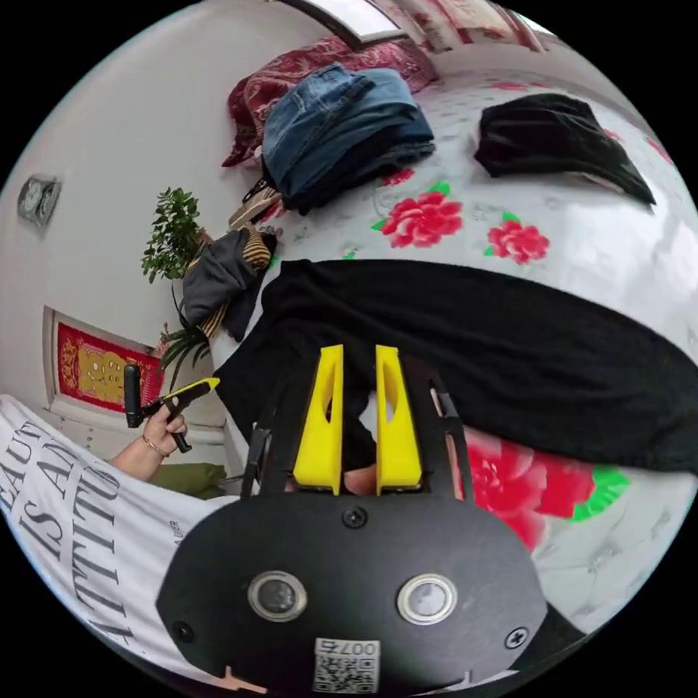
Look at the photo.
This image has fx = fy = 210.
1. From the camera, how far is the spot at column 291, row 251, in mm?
451 mm
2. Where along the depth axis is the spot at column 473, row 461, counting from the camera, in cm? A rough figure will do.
15 cm
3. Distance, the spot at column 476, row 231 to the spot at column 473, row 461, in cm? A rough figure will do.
25 cm
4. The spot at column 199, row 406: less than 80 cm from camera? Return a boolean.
false
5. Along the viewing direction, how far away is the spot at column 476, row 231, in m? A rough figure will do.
0.21 m
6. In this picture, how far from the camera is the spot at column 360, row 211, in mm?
355 mm
